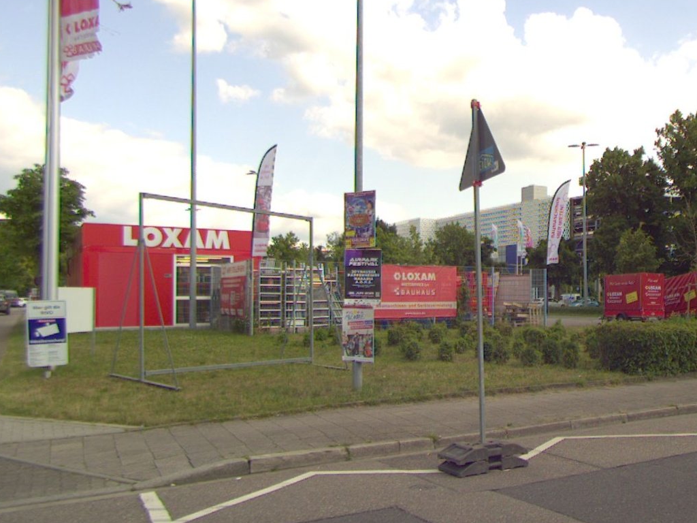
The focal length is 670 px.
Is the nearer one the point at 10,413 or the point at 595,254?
the point at 10,413

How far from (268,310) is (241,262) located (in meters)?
1.64

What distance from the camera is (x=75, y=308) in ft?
55.7

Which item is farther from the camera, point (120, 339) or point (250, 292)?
point (250, 292)

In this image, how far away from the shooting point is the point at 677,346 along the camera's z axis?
1199cm

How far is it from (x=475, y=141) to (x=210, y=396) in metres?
5.24

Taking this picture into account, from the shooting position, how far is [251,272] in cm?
2250

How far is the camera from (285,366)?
510 inches

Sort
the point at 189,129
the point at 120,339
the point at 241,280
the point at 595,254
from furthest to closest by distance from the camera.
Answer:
the point at 595,254, the point at 189,129, the point at 241,280, the point at 120,339

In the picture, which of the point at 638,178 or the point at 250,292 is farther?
the point at 638,178

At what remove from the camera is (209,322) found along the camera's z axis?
25.3 metres

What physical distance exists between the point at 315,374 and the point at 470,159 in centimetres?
643

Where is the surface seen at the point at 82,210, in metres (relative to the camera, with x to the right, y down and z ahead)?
(-10.90, -2.03, 30.46)

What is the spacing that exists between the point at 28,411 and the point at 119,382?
1.81m

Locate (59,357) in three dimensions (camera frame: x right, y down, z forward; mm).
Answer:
(-4978, 1632, 12772)

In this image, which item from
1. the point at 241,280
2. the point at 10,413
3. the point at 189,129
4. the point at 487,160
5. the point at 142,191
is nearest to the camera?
the point at 487,160

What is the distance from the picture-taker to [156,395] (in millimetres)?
9643

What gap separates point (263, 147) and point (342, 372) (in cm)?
1043

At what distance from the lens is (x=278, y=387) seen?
394 inches

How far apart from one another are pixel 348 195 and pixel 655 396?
5500 millimetres

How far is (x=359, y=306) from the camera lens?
34.2 feet

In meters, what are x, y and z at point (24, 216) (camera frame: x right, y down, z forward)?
(-12.66, -1.70, 29.45)

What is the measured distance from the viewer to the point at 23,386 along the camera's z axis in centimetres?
1088
